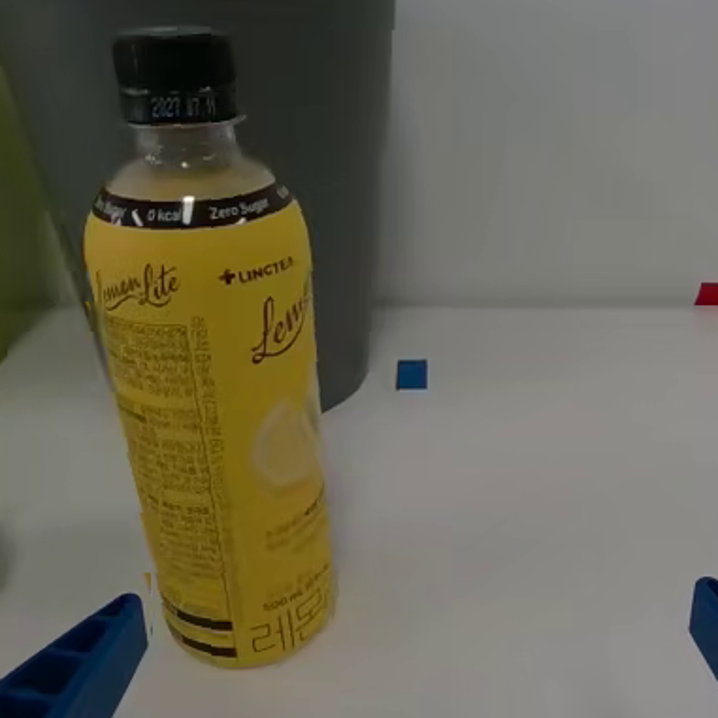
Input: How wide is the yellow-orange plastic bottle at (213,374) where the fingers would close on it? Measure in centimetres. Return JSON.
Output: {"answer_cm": 6.0}
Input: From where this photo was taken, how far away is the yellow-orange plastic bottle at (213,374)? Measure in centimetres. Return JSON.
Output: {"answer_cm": 20.4}
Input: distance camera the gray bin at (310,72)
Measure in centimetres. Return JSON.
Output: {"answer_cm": 31.4}
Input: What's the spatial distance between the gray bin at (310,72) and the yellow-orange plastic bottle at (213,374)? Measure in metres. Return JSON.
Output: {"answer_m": 0.172}
